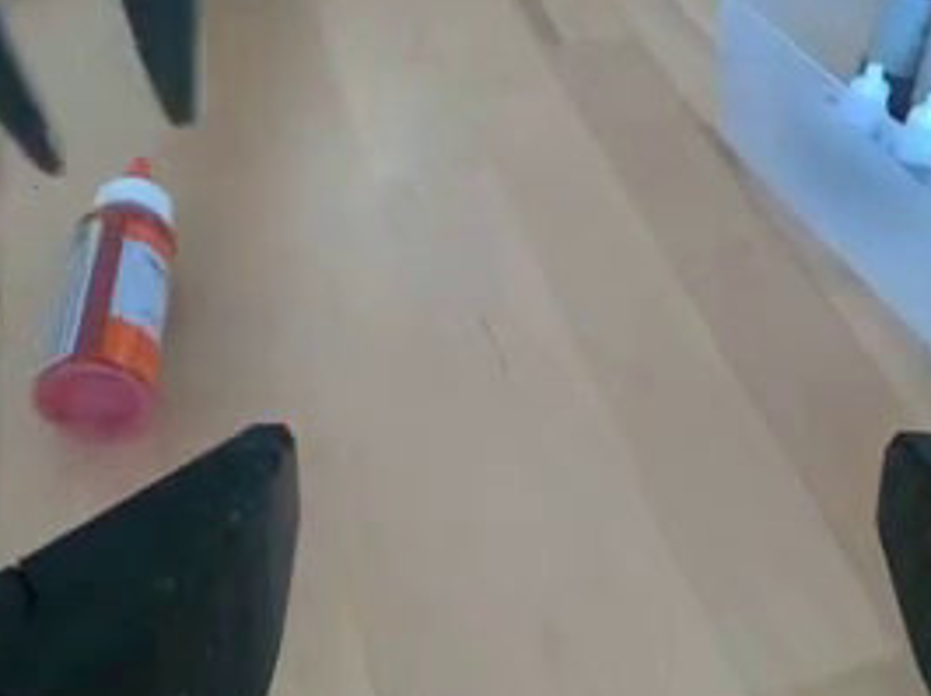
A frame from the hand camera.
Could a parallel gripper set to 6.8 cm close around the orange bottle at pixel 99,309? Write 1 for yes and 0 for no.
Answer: 1
